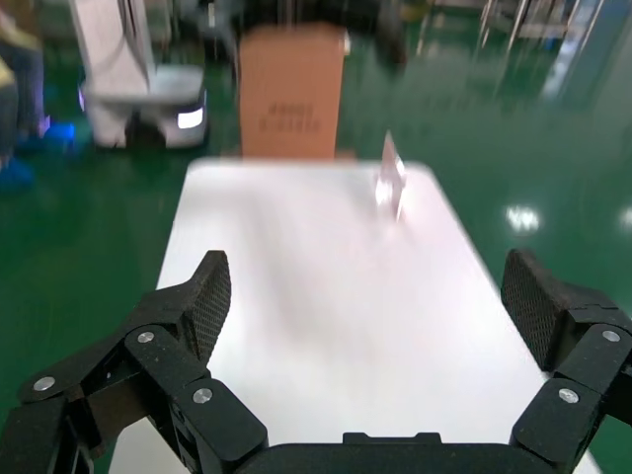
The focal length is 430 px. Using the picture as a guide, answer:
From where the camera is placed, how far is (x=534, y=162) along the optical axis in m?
2.576

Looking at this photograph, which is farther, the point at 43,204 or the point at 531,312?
the point at 43,204

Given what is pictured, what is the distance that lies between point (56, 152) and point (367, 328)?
8.114ft

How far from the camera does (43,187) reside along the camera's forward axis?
223.6 cm

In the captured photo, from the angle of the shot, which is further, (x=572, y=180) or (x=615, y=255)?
(x=572, y=180)

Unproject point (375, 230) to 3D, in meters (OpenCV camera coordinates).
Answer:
(0.114, -0.012, 0.812)

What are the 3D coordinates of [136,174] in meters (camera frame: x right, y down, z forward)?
(-0.931, -0.327, 2.306)

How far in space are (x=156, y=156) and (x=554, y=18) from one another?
4.256 meters

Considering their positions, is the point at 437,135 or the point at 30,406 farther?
the point at 437,135

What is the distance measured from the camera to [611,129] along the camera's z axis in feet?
9.413

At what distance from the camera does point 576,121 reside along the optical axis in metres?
2.964

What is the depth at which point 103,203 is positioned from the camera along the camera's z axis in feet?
6.962

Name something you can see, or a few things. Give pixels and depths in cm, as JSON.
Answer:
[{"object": "bare tabletop", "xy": [316, 297], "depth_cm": 69.4}, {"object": "brown carton", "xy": [293, 89], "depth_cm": 178.7}]

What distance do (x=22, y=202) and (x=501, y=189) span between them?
2464 millimetres

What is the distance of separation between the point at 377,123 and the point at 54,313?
2.230 m

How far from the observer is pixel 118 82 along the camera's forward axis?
2404 mm

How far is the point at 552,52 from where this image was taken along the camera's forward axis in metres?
4.061

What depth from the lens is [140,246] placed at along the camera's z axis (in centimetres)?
188.1
